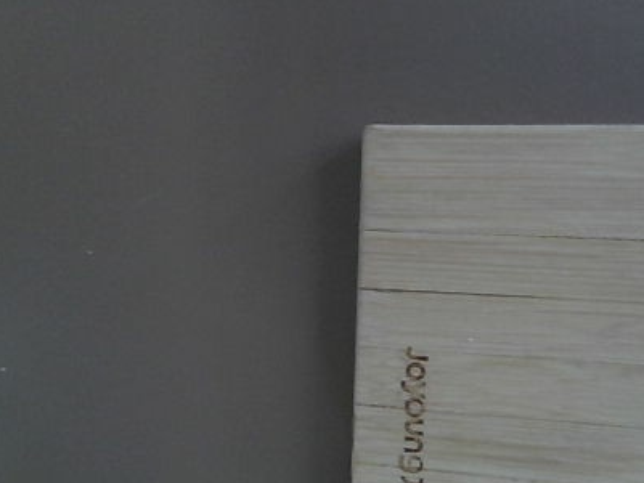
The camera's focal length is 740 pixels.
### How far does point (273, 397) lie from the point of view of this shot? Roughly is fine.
313 mm.

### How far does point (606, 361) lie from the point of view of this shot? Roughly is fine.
264 mm.

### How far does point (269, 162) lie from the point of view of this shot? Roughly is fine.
318 mm.

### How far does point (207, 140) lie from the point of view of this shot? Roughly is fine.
325 mm.

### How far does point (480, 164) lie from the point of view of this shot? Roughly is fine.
280 mm.

